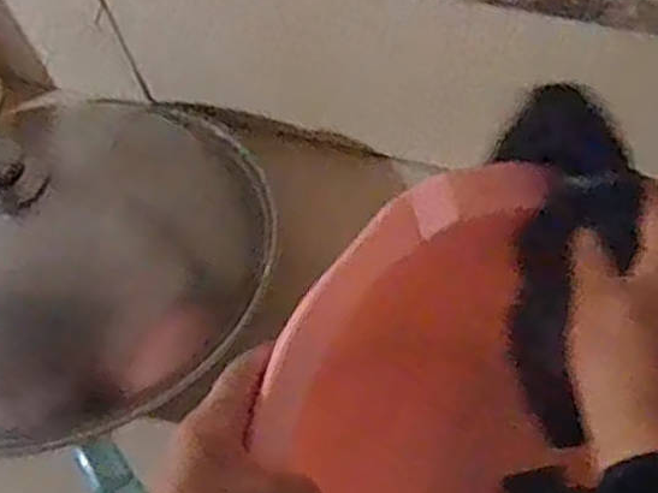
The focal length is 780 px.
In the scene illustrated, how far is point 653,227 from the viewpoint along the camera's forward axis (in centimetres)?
38.8

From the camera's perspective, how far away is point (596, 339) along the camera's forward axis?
35.5cm

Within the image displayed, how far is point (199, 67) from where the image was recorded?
2.318 feet

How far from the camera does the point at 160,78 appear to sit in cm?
70.9

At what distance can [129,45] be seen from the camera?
67.6cm

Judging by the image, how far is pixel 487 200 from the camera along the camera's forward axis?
407 millimetres

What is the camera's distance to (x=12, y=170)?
22.24 inches

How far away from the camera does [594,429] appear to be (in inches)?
13.44
